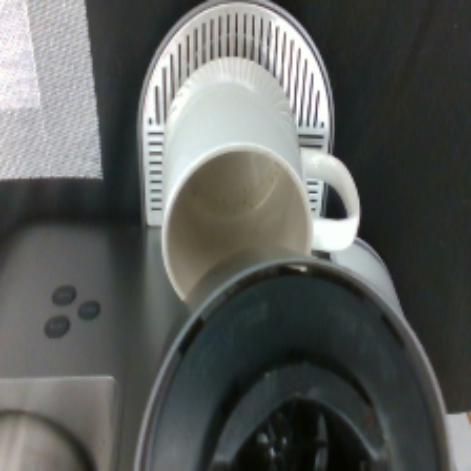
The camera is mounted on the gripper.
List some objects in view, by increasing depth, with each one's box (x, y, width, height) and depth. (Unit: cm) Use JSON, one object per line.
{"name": "black coffee machine", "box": [0, 0, 450, 471], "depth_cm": 16.8}
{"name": "metal drip tray", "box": [139, 2, 195, 225], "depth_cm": 36.4}
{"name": "white mug", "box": [162, 57, 198, 244], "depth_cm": 40.1}

